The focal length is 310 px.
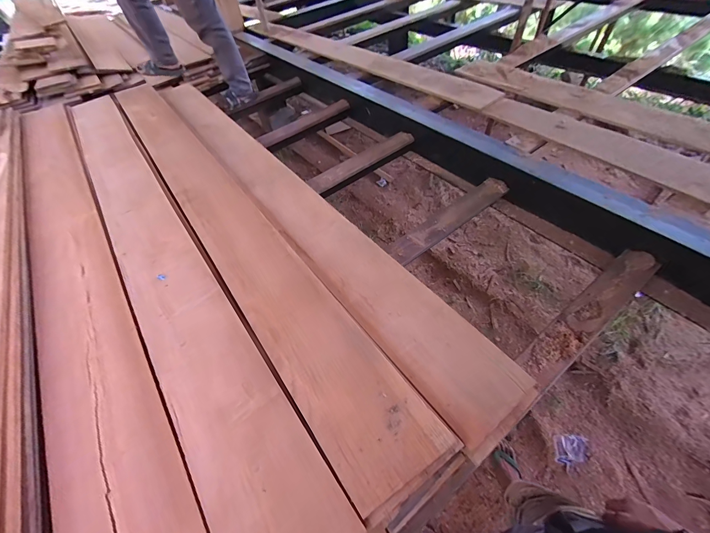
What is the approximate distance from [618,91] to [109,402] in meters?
2.018

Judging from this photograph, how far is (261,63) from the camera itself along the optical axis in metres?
2.404

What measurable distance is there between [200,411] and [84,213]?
0.869m

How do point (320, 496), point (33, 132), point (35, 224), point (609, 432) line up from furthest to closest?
point (33, 132)
point (609, 432)
point (35, 224)
point (320, 496)

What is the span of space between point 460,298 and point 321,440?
1.444 metres

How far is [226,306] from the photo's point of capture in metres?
0.734

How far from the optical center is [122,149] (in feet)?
4.325

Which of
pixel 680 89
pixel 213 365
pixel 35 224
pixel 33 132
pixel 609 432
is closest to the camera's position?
pixel 213 365

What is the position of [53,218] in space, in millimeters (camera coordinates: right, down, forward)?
(-988, -158, 1006)

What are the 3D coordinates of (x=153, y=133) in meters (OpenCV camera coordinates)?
(-0.916, -0.605, 1.397)

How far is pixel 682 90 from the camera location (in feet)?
5.406

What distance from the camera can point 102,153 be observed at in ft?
4.272

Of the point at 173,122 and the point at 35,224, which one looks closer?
the point at 35,224

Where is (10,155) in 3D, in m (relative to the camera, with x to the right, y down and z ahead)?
(-1.414, -0.453, 1.260)

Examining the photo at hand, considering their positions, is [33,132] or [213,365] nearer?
[213,365]

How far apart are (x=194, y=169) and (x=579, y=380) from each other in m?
1.917

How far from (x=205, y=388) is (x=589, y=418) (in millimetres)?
1609

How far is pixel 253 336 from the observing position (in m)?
0.675

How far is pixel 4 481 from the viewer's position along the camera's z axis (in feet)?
1.649

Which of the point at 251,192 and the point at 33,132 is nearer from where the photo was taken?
the point at 251,192

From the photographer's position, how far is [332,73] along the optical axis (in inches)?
69.64

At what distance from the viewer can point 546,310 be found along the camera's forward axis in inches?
65.84

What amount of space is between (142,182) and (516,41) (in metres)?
1.967
